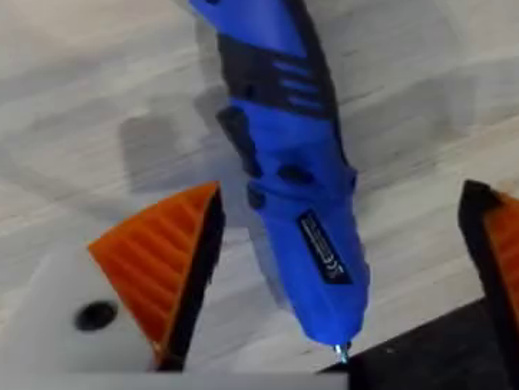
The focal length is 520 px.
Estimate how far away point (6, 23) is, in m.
0.21
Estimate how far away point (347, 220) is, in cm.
26.3
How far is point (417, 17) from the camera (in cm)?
27.2
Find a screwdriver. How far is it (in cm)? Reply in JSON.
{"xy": [286, 157], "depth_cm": 23.7}
